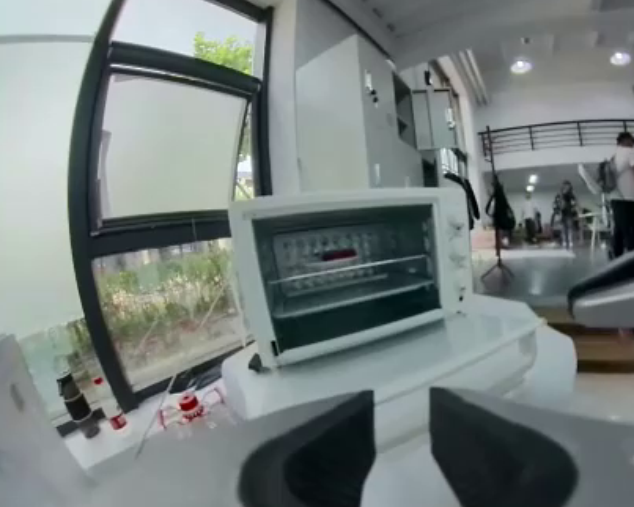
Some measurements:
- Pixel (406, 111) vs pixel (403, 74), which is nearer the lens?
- pixel (406, 111)
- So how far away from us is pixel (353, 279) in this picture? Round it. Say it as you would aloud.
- sixty-one centimetres
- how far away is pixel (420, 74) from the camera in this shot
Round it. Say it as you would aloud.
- two hundred forty-five centimetres
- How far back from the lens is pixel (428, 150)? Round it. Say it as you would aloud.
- one hundred twenty-five centimetres
